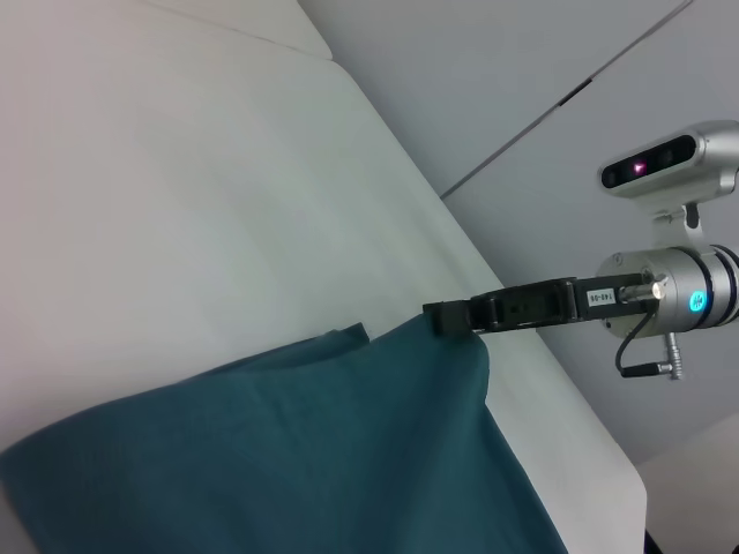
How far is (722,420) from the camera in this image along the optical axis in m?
0.777

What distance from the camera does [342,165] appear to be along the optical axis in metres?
0.641

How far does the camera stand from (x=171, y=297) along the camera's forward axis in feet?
1.140

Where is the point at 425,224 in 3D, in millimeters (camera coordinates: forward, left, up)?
(722, -65, 59)

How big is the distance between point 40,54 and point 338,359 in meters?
0.232

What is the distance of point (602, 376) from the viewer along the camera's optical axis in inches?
32.24

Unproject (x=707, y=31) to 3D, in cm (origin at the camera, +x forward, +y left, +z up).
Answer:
(71.5, -34.8, 25.2)

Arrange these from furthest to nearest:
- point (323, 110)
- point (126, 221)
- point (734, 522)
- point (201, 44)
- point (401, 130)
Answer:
point (734, 522)
point (401, 130)
point (323, 110)
point (201, 44)
point (126, 221)

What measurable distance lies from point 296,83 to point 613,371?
0.478 meters

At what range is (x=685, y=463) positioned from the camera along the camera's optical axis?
7.720ft

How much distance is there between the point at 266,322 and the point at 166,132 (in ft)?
0.459

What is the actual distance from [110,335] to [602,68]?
0.640 m

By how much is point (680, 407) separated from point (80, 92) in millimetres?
693

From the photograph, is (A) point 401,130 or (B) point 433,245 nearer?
(B) point 433,245

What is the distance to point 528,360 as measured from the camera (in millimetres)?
719

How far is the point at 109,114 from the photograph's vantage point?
15.78 inches

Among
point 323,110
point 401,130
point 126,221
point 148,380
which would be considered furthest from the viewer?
point 401,130

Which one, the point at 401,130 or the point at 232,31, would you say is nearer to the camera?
the point at 232,31

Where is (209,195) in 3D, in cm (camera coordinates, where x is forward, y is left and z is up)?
(43.1, 9.3, 5.3)

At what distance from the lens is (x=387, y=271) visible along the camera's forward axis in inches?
22.62

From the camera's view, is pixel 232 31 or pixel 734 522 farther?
pixel 734 522

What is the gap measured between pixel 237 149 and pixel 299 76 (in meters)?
0.229

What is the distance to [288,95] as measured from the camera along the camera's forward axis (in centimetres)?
64.0
